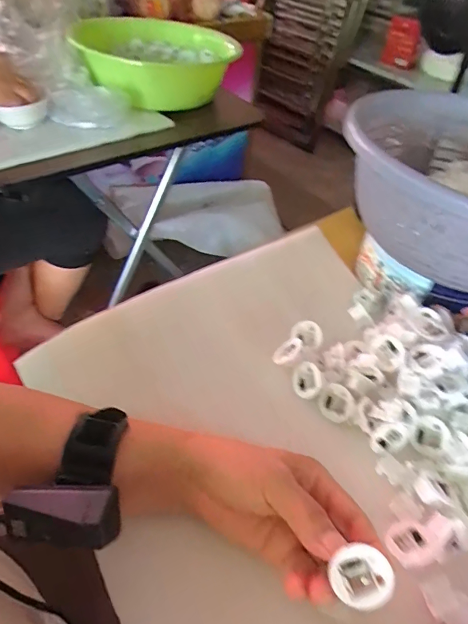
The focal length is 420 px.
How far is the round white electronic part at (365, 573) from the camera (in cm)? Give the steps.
Edge pixels: (361, 542), (361, 611)
Physical size ~ 3.8 cm
Size in pixels = 611 - 542 = 69 px
Distance from the camera = focal length * physical size / size in pixels = 420 * 3.8 / 69 = 23.1 cm
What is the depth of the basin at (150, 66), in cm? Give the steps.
Edge pixels: (68, 30), (239, 58)
Physical size ~ 37.7 cm
Size in pixels = sqrt((239 - 68)**2 + (58 - 30)**2) = 173 px
Distance from the camera = focal length * physical size / size in pixels = 420 * 37.7 / 173 = 91.5 cm
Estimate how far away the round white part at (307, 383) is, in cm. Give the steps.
Edge pixels: (307, 361), (307, 400)
Physical size ~ 3.6 cm
Size in pixels = 400 - 361 = 39 px
Distance from the camera = focal length * physical size / size in pixels = 420 * 3.6 / 39 = 38.8 cm
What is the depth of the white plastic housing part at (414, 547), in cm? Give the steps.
Edge pixels: (384, 540), (438, 540)
Physical size ~ 3.9 cm
Size in pixels = 438 - 384 = 54 px
Distance from the camera = focal length * physical size / size in pixels = 420 * 3.9 / 54 = 30.3 cm
